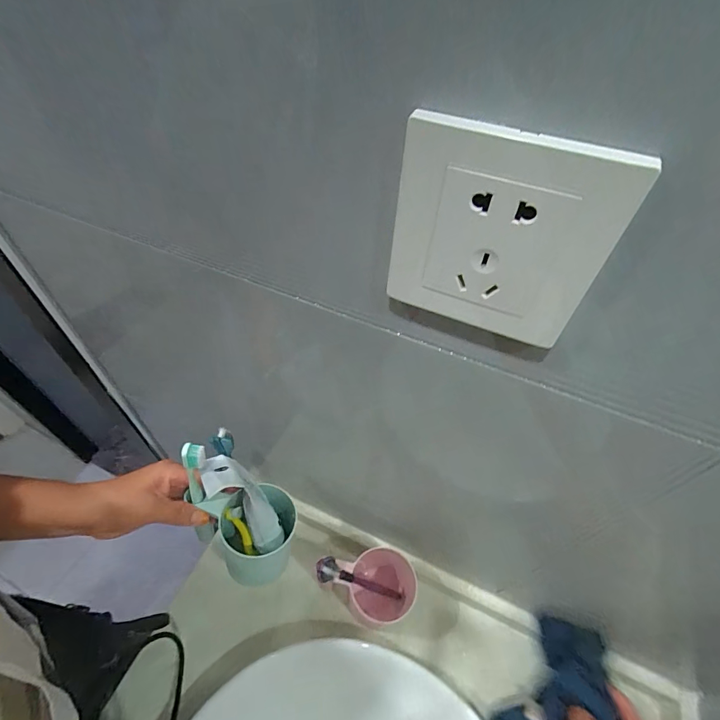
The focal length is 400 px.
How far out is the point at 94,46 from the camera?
161 mm

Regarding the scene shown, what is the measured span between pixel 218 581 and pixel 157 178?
491mm

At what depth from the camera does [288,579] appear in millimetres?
525

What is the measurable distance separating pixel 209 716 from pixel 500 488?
0.40 m

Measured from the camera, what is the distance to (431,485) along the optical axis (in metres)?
0.52

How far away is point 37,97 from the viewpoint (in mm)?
227

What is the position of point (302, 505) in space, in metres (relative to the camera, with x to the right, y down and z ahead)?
(-0.079, 0.201, 0.546)

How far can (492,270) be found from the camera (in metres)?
0.17

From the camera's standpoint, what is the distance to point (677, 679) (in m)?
0.45

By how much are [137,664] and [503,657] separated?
17.32 inches

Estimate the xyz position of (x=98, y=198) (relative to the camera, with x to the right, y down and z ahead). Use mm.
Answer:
(-183, -113, 277)

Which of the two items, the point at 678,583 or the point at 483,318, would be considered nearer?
the point at 483,318

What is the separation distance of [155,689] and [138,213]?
0.52 metres

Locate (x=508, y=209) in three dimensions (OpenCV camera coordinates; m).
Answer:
(0.057, -0.057, 0.151)

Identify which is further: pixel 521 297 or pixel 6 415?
pixel 6 415

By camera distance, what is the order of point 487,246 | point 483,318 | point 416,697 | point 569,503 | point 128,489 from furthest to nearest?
point 569,503
point 416,697
point 128,489
point 483,318
point 487,246

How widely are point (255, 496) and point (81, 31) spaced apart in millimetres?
342

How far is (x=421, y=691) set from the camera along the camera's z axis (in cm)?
41.5

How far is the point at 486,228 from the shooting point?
0.525 ft

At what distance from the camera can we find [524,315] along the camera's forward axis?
0.18m

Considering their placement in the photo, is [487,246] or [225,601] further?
[225,601]

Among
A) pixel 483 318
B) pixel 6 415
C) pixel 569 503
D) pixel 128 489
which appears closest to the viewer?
pixel 483 318

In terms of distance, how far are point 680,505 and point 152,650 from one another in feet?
2.07
